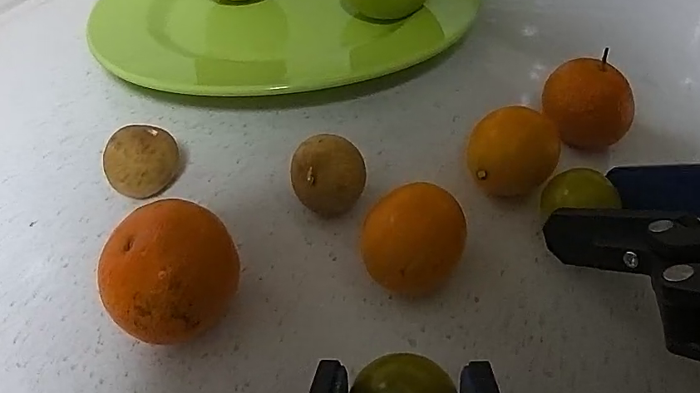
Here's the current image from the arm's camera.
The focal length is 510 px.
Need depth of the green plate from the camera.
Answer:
9.2 inches
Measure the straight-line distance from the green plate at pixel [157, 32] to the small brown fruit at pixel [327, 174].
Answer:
6.2 inches
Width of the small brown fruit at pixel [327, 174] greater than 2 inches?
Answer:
nope
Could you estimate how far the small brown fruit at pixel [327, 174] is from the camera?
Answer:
6.5 inches
